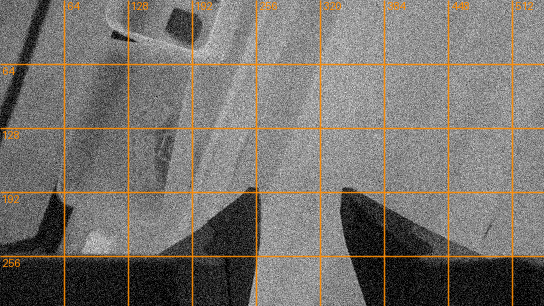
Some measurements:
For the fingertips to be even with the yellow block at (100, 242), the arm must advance 19 cm.
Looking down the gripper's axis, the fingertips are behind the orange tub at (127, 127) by 26 cm.
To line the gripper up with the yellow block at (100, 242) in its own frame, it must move 17 cm down.
